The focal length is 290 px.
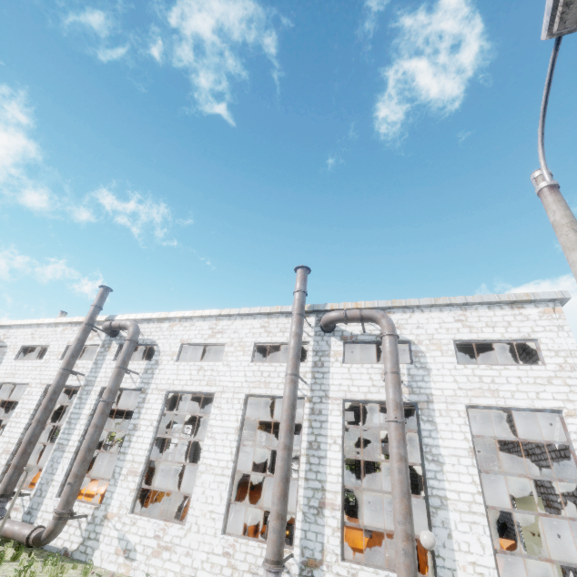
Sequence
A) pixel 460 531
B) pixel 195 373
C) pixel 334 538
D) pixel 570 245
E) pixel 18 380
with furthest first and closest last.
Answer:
pixel 18 380 > pixel 195 373 > pixel 334 538 > pixel 460 531 > pixel 570 245

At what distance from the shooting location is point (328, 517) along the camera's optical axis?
10231 mm

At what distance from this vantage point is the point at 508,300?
1192 centimetres

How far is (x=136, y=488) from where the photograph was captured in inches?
506

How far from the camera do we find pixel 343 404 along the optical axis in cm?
1215

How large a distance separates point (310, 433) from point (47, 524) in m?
12.9

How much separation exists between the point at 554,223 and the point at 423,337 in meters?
8.84

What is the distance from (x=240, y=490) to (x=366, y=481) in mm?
10825

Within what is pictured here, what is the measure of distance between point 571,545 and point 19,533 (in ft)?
73.1

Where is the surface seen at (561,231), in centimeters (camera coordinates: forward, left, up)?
(422, -393, 81)

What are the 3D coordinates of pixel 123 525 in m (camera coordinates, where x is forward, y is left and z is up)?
(12.16, 6.95, -10.00)

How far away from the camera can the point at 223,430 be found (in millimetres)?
12958

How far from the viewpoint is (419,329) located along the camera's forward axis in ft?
41.6

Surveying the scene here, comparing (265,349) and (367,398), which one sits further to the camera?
(265,349)

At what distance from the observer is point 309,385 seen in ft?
42.1

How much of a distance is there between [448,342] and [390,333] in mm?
2594

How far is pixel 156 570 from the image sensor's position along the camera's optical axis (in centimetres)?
1096

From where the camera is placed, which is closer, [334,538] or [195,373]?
[334,538]

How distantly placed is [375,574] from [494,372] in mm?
7924

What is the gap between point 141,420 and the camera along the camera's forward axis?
571 inches

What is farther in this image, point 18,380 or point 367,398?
point 18,380

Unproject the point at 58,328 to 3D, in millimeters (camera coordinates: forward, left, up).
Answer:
(20217, 16033, -2817)

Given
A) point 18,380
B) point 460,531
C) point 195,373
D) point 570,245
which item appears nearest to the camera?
point 570,245
